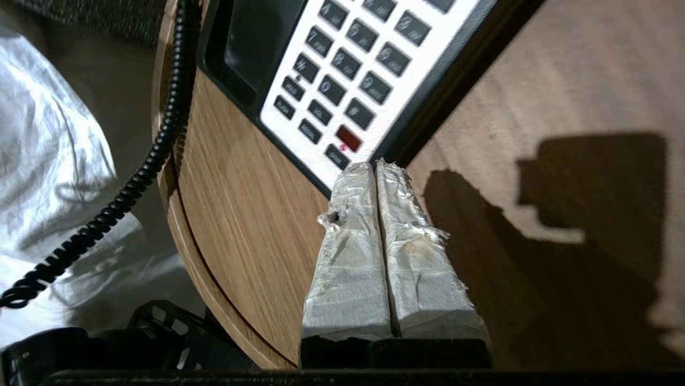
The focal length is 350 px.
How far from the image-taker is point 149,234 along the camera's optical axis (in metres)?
0.51

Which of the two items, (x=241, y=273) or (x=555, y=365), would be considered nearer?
(x=555, y=365)

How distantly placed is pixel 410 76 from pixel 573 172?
89mm

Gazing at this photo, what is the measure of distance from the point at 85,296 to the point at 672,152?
0.65m

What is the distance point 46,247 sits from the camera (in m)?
0.42

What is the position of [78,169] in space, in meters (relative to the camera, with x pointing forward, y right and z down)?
(0.401, -0.311, -0.030)

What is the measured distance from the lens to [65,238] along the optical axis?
1.404ft

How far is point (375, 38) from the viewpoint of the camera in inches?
6.18

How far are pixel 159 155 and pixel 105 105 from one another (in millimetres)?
211

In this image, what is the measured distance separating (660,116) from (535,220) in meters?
0.07

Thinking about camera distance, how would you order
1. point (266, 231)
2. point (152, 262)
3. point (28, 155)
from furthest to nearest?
point (152, 262)
point (28, 155)
point (266, 231)

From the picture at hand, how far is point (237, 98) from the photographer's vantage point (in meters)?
0.22

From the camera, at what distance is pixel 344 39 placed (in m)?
0.17

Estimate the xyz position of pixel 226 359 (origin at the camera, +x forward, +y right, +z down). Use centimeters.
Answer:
(46.1, -15.7, 22.2)

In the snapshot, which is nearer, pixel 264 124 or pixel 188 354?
pixel 264 124

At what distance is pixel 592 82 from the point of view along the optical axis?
0.497 ft

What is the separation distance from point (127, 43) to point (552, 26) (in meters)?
0.48

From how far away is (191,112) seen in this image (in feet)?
0.98

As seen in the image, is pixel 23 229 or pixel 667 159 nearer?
pixel 667 159

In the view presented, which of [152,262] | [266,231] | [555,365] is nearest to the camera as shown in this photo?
[555,365]

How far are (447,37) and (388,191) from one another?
7.9 cm

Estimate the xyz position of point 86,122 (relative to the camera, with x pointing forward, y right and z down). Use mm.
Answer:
(379, -285, -80)

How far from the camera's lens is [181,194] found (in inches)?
12.57
